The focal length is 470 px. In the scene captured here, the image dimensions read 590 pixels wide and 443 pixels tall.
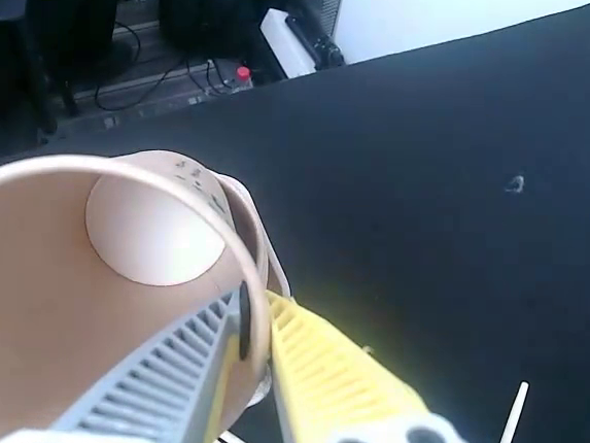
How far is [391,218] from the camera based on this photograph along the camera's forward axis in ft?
1.198

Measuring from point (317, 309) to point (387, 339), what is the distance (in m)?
0.052

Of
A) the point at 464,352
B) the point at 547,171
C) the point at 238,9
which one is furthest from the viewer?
the point at 238,9

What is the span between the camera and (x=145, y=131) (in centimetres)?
39.1

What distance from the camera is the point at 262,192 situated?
370mm

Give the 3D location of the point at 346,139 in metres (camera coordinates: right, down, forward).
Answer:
(0.044, -0.069, 0.394)

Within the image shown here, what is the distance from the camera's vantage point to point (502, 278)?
1.147 feet

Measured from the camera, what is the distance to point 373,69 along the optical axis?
1.412 ft

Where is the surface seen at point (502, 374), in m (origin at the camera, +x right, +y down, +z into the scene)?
(0.141, 0.103, 0.322)

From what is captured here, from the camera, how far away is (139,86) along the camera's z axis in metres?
1.193

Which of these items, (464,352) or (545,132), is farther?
(545,132)

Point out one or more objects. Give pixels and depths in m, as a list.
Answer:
- cup (131, 278): 0.175 m

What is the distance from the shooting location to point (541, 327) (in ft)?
1.104

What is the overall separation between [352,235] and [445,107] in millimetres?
153

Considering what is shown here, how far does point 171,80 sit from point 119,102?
142 mm

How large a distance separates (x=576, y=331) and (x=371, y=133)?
213 mm

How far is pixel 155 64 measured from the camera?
1224 mm

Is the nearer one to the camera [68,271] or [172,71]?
[68,271]
